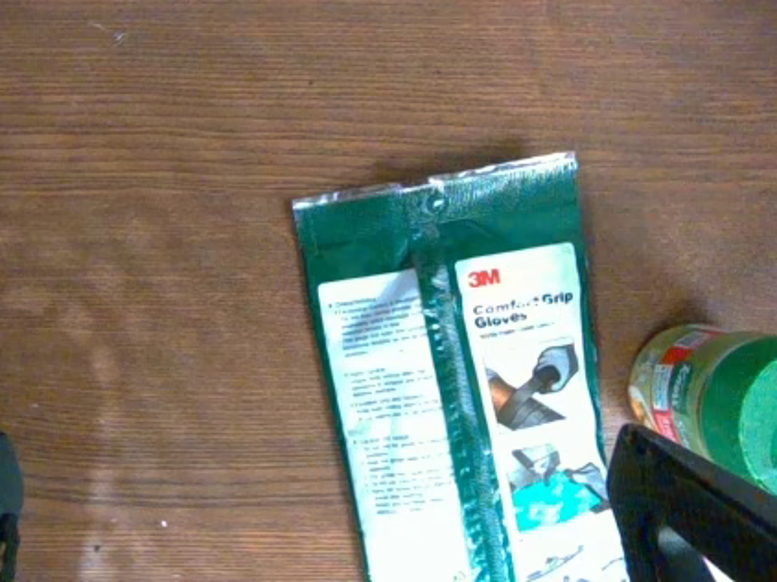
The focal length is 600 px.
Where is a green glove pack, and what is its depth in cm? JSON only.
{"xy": [446, 258], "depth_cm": 29.9}
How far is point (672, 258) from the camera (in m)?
0.314
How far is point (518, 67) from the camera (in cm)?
31.8
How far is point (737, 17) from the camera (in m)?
0.319
